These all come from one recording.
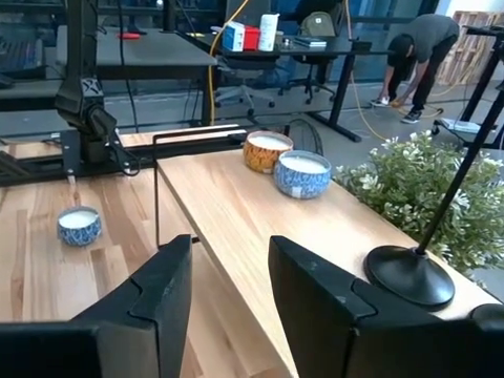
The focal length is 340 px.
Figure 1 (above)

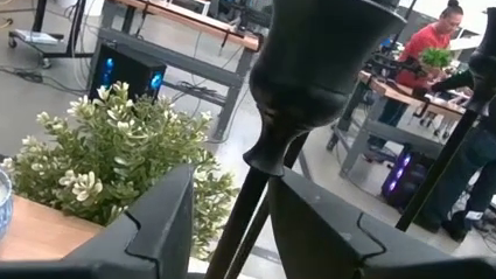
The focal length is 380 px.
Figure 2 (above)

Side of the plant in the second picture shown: left.
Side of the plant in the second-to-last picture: right.
